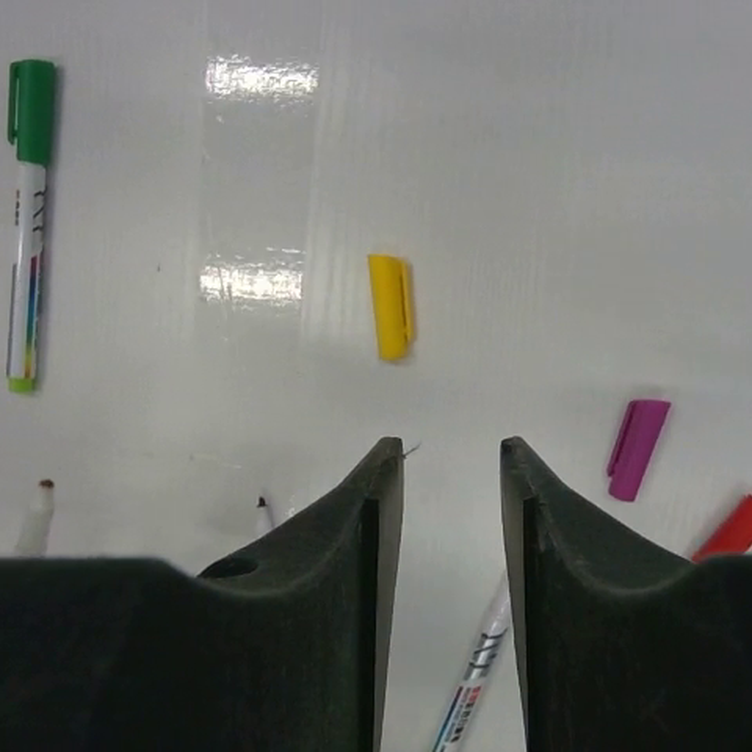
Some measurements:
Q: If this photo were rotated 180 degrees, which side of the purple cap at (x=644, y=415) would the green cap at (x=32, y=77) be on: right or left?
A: right
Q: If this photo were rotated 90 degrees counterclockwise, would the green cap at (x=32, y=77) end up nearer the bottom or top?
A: bottom
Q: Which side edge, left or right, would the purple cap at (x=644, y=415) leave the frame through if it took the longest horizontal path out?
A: left
